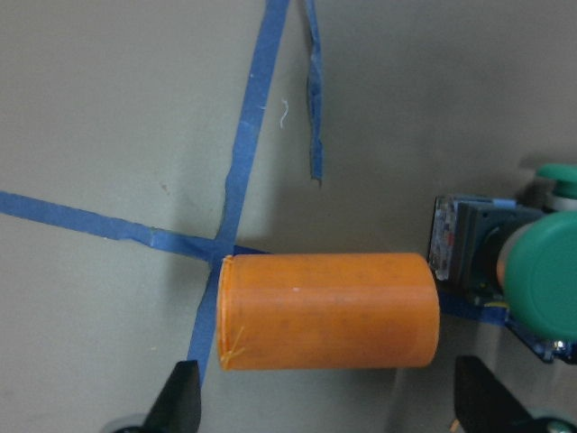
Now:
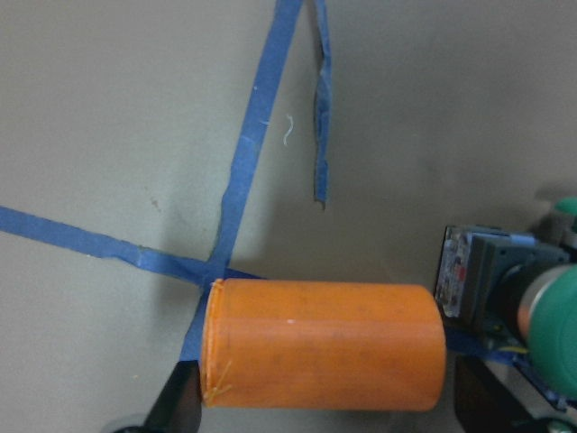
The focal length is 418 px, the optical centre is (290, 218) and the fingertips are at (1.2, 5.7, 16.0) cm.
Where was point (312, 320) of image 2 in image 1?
[315, 288]
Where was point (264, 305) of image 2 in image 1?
[271, 276]
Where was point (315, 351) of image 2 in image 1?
[320, 315]
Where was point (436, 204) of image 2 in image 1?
[426, 177]
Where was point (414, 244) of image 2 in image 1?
[407, 216]
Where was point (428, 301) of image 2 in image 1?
[422, 267]
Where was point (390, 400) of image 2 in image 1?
[391, 357]
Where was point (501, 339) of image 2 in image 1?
[487, 296]
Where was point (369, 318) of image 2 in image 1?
[367, 284]
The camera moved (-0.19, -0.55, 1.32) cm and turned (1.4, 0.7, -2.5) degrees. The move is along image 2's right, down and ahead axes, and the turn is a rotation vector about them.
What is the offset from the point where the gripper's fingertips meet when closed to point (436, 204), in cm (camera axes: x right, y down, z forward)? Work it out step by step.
Same point in image 1: (426, 177)
Lens distortion: small
Corrected for the turn = (426, 177) rotated by (-1.4, -0.7, 2.5) degrees = (422, 193)
Shift in x = 422 - 436 = -14 px
Pixels from centre = 422 - 290 = 132 px
Depth = (focal length * move right - pixels from centre * move ahead) / shift = (418 * (-0.19) - 132 * 1.32) / (-14) = (-79.42 - 174.24) / (-14) = -253.66 / (-14) = 18.1 cm
Right of the camera = (x - centre x) * depth / focal length = (436 - 290) * 18.1 / 418 = 6.3 cm
Down from the camera = (y - centre y) * depth / focal length = (204 - 218) * 18.1 / 418 = -0.6 cm
Offset = (right, down, depth) - fingertips = (6.3, -0.6, 18.1) - (1.2, 5.7, 16.0) = (5.1, -6.3, 2.1) cm
Between the fingers? no
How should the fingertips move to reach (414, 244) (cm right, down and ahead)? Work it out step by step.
Same point in image 1: (407, 216)
Lens distortion: small, but the parallax is too slight for a reliable depth
Depth ≈ 17.9 cm
Right of the camera = (x - centre x) * depth / focal length = (414 - 290) * 17.9 / 418 = 5.3 cm
Down from the camera = (y - centre y) * depth / focal length = (244 - 218) * 17.9 / 418 = 1.1 cm
Offset = (right, down, depth) - fingertips = (5.3, 1.1, 17.9) - (1.2, 5.7, 16.0) = (4.1, -4.6, 1.9) cm
Between the fingers? no
